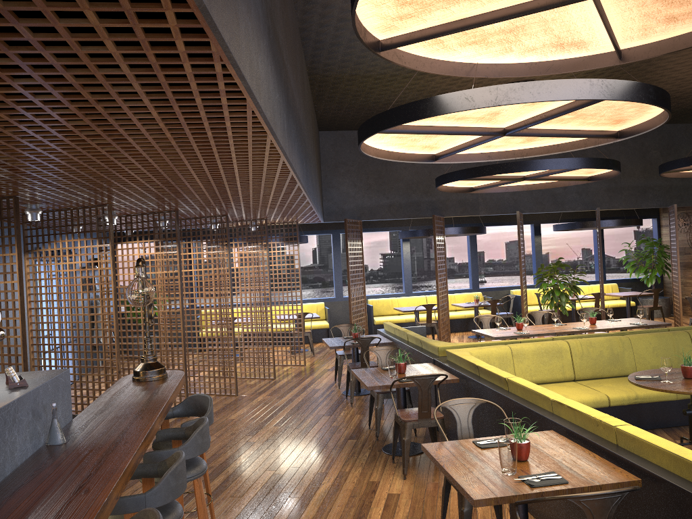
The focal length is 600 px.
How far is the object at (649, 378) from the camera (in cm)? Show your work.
Endpoints: (634, 378), (660, 378)
True span ≈ 22.8 cm
Apparent span = 660 - 634 = 26 px
Distance = focal length × true span / apparent span = 600 × 22.8 / 26 = 526.2 cm
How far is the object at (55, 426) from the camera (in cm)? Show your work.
Endpoints: (55, 402), (48, 445)
True span ≈ 21.9 cm
Apparent span = √((55 - 48)² + (445 - 402)²) = 44 px
Distance = focal length × true span / apparent span = 600 × 21.9 / 44 = 298.6 cm
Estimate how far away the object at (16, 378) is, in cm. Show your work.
Endpoints: (7, 367), (26, 387)
True span ≈ 14.0 cm
Apparent span = √((26 - 7)² + (387 - 367)²) = 28 px
Distance = focal length × true span / apparent span = 600 × 14.0 / 28 = 300.0 cm
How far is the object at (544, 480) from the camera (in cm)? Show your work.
Endpoints: (515, 479), (567, 483)
True span ≈ 27.1 cm
Apparent span = √((567 - 515)² + (483 - 479)²) = 52 px
Distance = focal length × true span / apparent span = 600 × 27.1 / 52 = 312.7 cm
